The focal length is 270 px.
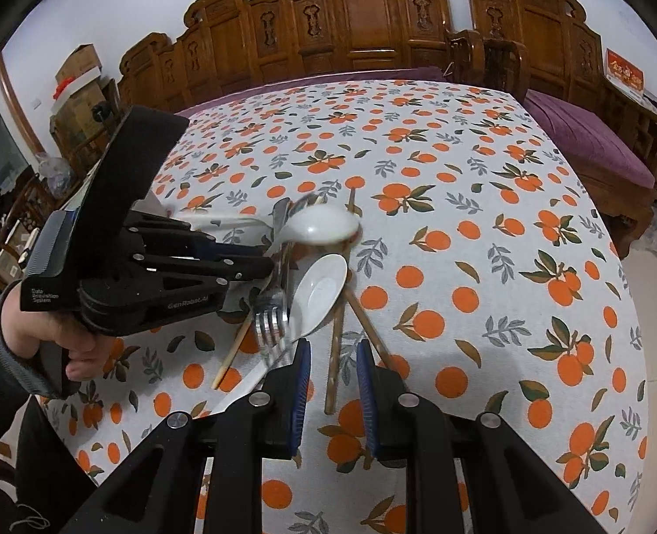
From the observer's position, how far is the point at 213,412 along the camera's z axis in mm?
158

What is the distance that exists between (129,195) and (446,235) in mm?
222

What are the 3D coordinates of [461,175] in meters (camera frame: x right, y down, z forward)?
(0.143, -0.101, 0.256)

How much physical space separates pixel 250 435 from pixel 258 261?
153mm

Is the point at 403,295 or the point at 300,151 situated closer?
the point at 403,295

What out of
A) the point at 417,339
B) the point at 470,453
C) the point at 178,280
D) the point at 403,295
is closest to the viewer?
the point at 470,453

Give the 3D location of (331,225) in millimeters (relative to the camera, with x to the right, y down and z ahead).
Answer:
(2, -33, 213)

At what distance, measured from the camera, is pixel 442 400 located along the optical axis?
0.458ft

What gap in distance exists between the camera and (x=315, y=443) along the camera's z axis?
0.14 metres

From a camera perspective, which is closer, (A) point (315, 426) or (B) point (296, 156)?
(A) point (315, 426)

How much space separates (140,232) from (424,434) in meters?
0.19

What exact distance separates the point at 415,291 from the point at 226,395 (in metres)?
0.15

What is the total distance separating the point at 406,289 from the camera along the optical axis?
190mm

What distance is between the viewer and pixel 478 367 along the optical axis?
0.15 metres

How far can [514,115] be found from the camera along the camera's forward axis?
1.122 ft

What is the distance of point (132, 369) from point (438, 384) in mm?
257

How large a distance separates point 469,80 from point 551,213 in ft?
1.71

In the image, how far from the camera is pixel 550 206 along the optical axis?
8.28 inches

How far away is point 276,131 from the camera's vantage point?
1.301 ft

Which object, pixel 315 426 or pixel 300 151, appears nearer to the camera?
pixel 315 426

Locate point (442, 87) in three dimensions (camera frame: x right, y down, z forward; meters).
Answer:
(0.238, -0.384, 0.442)

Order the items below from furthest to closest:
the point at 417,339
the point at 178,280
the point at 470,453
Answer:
the point at 417,339
the point at 178,280
the point at 470,453

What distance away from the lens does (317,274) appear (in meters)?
0.19
